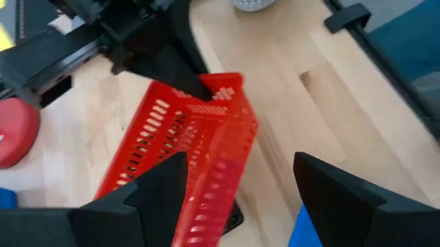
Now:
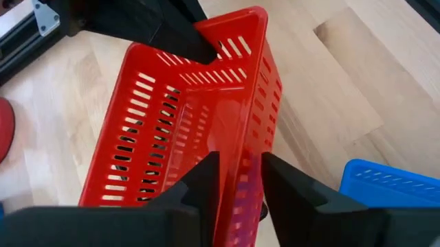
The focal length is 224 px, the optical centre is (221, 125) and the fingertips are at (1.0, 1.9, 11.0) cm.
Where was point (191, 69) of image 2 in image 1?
[195, 102]
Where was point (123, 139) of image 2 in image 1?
[136, 148]
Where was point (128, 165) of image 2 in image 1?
[139, 170]
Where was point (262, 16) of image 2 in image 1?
[241, 78]
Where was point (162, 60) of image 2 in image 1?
[175, 93]
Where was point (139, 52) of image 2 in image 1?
[159, 86]
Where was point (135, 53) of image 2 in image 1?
[156, 86]
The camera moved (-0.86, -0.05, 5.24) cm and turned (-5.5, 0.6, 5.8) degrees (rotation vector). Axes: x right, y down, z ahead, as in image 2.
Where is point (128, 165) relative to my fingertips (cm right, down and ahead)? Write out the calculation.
In image 1: (139, 170)
Lens distortion: small
With the camera's turn undone = (139, 170) rotated by (5.5, -0.6, -5.8) degrees = (142, 156)
Parallax in x = 142 - 128 = 14 px
Pixels from centre = 142 - 221 = -79 px
Depth = (focal length × move right - pixels from centre × move ahead) / parallax = (224 × (-0.86) - (-79) × 5.24) / 14 = (-192.64 - (-413.96)) / 14 = 221.32 / 14 = 15.8 cm
Right of the camera = (x - centre x) × depth / focal length = (128 - 221) × 15.8 / 224 = -6.6 cm
Down from the camera = (y - centre y) × depth / focal length = (165 - 125) × 15.8 / 224 = 2.8 cm
Offset = (right, down, depth) - fingertips = (-6.6, 2.8, 15.8) - (1.0, 1.9, 11.0) = (-7.6, 0.9, 4.8) cm
Is that point where the fingertips would close? no
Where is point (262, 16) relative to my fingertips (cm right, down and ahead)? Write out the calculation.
In image 1: (241, 78)
Lens distortion: small
With the camera's turn undone = (241, 78) rotated by (5.5, -0.6, -5.8) degrees = (233, 53)
Parallax in y = 53 - 16 = 37 px
Pixels from centre = 53 - 125 = -72 px
Depth = (focal length × move down - pixels from centre × move ahead) / parallax = (224 × (-0.05) - (-72) × 5.24) / 37 = (-11.2 - (-377.28)) / 37 = 366.08 / 37 = 9.9 cm
Right of the camera = (x - centre x) × depth / focal length = (262 - 221) × 9.9 / 224 = 1.8 cm
Down from the camera = (y - centre y) × depth / focal length = (16 - 125) × 9.9 / 224 = -4.8 cm
Offset = (right, down, depth) - fingertips = (1.8, -4.8, 9.9) - (1.0, 1.9, 11.0) = (0.8, -6.7, -1.1) cm
Is that point where the fingertips would close? no
